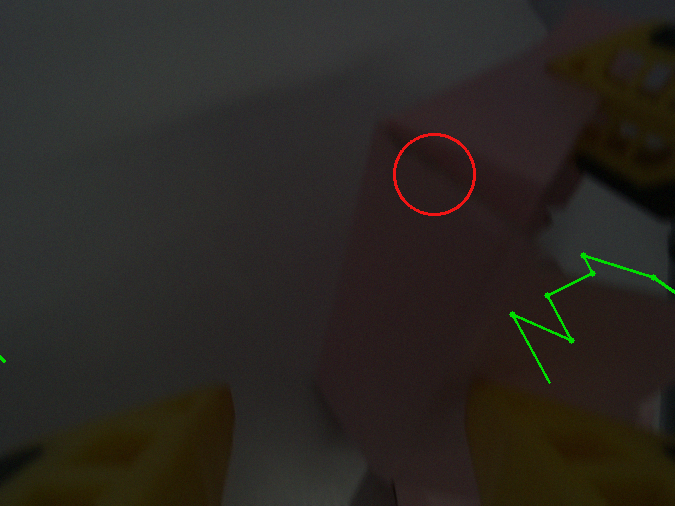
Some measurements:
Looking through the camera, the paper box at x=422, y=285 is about 9 centimetres away.
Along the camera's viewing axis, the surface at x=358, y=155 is 22 centimetres out.
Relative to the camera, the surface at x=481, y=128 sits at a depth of 8 centimetres.
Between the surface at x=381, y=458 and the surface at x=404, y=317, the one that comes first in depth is the surface at x=404, y=317.
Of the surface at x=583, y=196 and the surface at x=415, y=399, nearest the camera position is the surface at x=415, y=399.
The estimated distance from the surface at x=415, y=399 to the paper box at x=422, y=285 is 3 centimetres.
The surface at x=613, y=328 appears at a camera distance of 7 centimetres.
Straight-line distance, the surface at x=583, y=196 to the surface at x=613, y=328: 36 centimetres.
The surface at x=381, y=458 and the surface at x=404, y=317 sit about 6 centimetres from each other.
